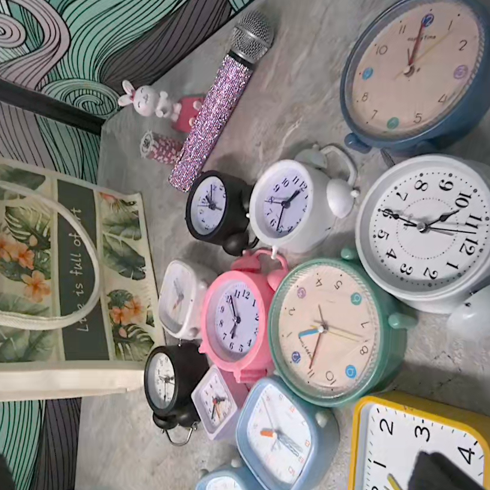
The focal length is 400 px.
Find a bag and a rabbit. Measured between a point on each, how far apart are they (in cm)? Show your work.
Bag: pixel (55, 276), depth ≈ 55.9 cm
Rabbit: pixel (148, 99), depth ≈ 61.0 cm
Offset across the image ≈ 27.4 cm
Depth offset = 61.0 − 55.9 = 5.1 cm
Total distance = √(offset across the image² + depth offset²) = √(27.4² + 5.1²) = 27.9 cm
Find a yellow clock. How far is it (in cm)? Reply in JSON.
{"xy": [391, 438], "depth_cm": 32.0}
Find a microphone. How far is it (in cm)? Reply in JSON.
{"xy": [217, 120], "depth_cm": 55.7}
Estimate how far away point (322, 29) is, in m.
0.467
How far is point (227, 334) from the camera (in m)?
0.472
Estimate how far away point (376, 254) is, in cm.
33.6
